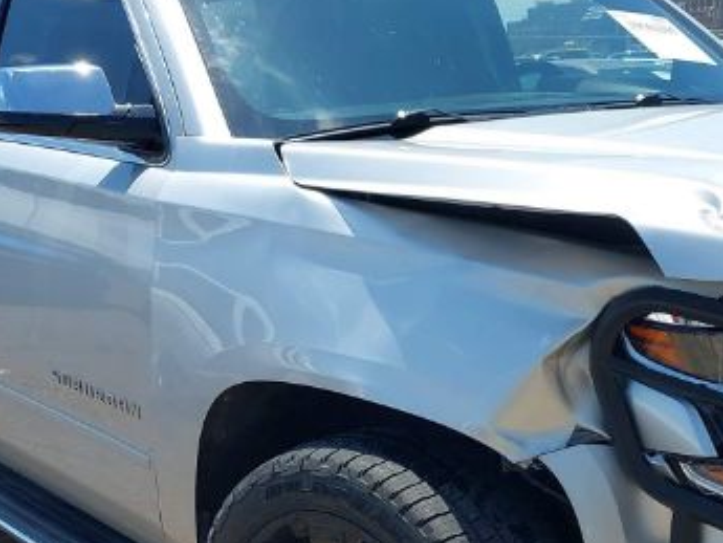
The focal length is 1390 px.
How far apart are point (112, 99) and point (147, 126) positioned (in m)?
0.12

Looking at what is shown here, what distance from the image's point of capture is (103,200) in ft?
10.4

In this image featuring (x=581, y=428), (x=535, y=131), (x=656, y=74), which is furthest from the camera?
(x=656, y=74)

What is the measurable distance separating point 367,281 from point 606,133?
0.62m

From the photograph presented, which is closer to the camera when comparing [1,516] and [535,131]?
[535,131]

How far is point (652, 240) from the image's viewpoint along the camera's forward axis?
2050 mm

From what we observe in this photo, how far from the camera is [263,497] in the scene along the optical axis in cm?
265

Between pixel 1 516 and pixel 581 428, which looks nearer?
pixel 581 428

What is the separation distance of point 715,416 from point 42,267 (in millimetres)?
1865

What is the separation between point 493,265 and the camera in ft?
7.62

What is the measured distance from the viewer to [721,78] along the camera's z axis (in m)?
3.69

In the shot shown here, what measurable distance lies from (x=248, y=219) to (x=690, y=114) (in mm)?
1039

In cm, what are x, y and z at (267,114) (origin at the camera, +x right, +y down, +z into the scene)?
(-19, -33, 300)

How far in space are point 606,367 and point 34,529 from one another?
79.8 inches

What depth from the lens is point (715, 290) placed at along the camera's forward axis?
207 centimetres

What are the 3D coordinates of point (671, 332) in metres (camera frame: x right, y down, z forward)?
(0.47, 0.09, 2.10)

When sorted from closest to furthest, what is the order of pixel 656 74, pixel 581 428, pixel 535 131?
pixel 581 428 → pixel 535 131 → pixel 656 74

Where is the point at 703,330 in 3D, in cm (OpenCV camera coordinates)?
(52, 9, 207)

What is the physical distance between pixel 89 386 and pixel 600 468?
1.50 meters

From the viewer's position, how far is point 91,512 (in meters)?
3.61

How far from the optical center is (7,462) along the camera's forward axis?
13.3 feet

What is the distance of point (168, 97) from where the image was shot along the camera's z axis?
3.08 meters
